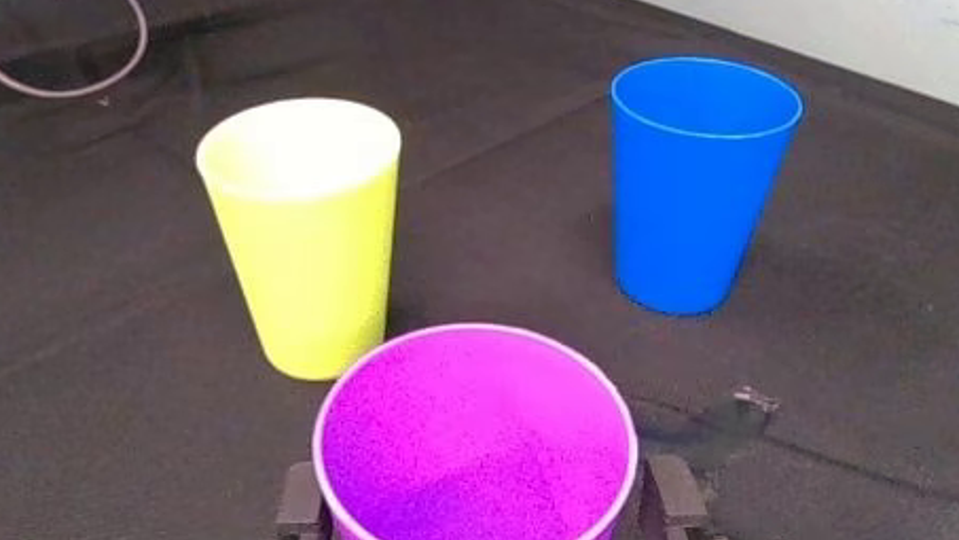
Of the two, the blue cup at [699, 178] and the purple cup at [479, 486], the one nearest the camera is the purple cup.
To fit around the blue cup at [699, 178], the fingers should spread 5 centimetres.
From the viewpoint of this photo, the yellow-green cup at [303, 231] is 24 centimetres away.
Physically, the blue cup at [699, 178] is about 10 centimetres in length.
